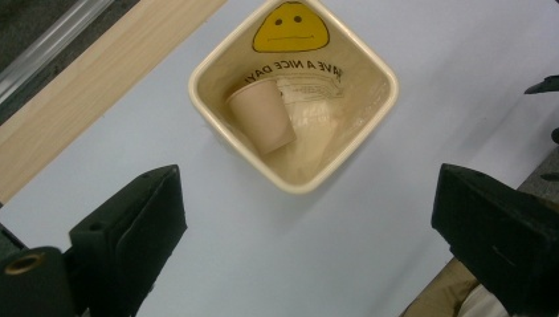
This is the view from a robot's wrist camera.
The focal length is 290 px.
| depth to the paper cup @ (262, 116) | 344 mm |
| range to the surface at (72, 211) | 395 mm |
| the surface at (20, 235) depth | 390 mm |
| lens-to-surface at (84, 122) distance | 426 mm |
